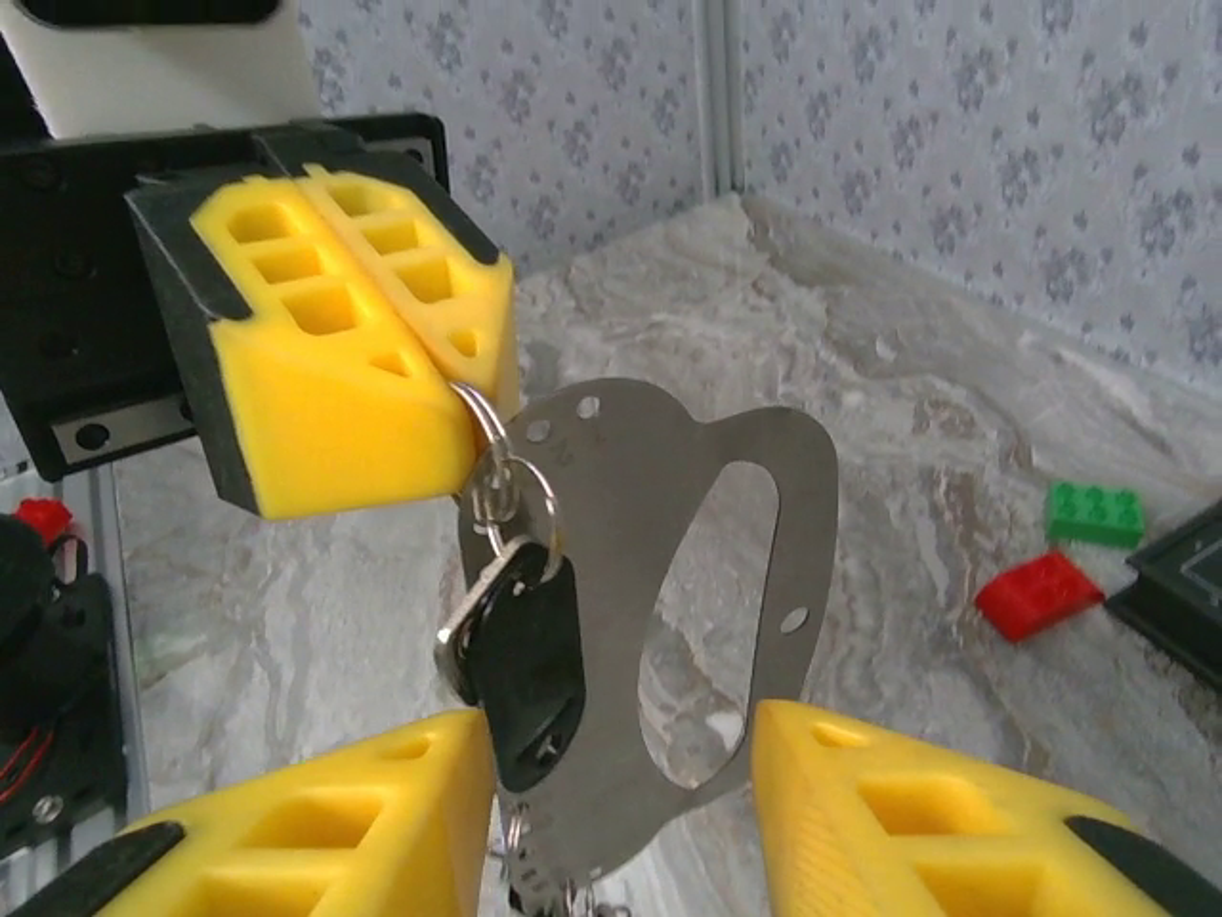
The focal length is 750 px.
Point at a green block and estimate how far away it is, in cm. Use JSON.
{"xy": [1093, 514], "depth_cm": 44.3}
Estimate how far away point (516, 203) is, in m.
0.809
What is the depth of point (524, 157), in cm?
78.5
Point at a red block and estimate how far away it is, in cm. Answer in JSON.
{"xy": [1037, 593], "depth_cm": 41.1}
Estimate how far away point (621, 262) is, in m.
0.791
